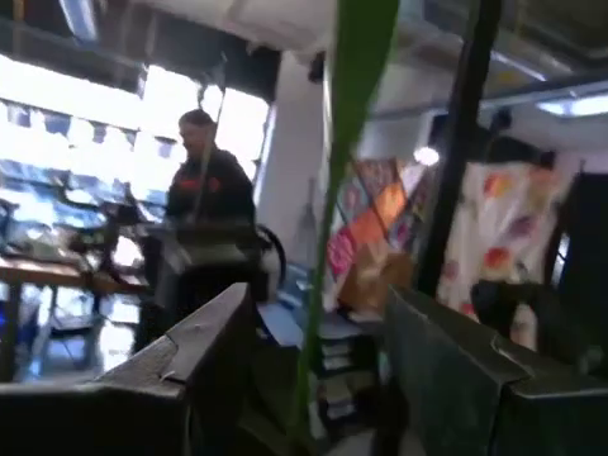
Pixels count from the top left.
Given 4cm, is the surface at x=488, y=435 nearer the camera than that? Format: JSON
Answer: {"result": false}
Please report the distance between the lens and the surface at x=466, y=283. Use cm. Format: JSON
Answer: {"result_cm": 252.8}
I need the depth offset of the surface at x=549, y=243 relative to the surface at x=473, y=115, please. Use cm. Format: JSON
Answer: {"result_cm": 157.4}
